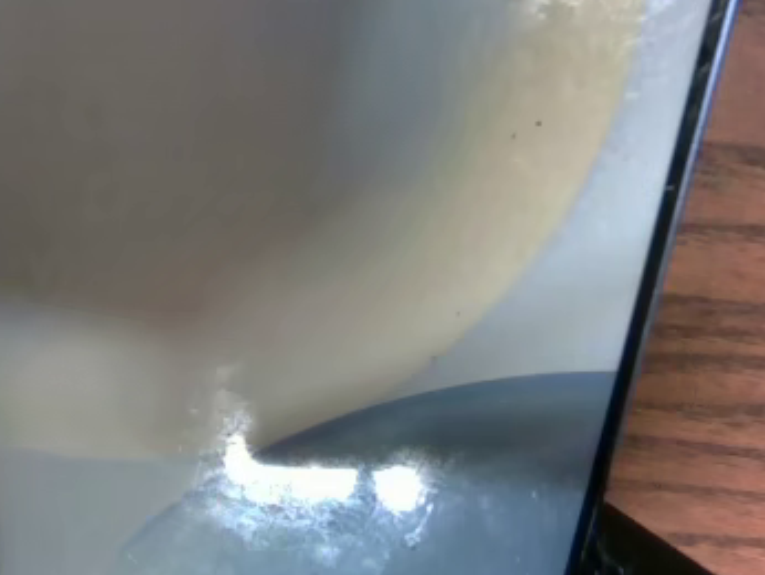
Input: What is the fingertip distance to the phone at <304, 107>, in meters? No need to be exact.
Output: About 0.06m
